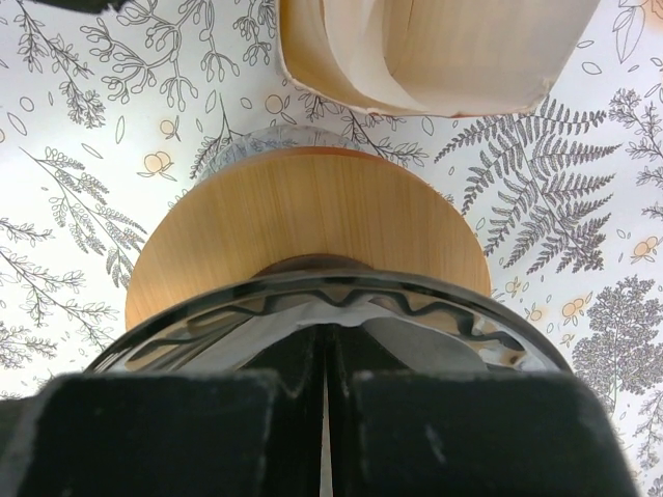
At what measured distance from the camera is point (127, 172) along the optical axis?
0.688 feet

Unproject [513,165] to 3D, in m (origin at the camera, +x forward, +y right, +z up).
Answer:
(0.234, 0.105, 0.048)

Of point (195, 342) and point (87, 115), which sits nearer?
point (195, 342)

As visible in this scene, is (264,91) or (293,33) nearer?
(293,33)

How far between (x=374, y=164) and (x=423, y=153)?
110 millimetres

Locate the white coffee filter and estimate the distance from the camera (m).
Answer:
(311, 316), 0.112 m

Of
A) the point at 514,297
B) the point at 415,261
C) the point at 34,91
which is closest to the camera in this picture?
the point at 415,261

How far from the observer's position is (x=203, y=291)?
129 millimetres

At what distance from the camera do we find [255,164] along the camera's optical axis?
0.119m

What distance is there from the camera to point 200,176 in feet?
0.704

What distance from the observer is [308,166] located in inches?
4.78

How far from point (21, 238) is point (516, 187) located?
27.9 cm

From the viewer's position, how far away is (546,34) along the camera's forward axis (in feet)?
0.297

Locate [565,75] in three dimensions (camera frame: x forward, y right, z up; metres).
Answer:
(0.216, 0.125, 0.093)

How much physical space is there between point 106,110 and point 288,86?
0.295 ft

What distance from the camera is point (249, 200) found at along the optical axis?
12.3cm

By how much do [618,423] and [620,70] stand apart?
28.7cm

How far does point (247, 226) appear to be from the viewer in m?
0.125
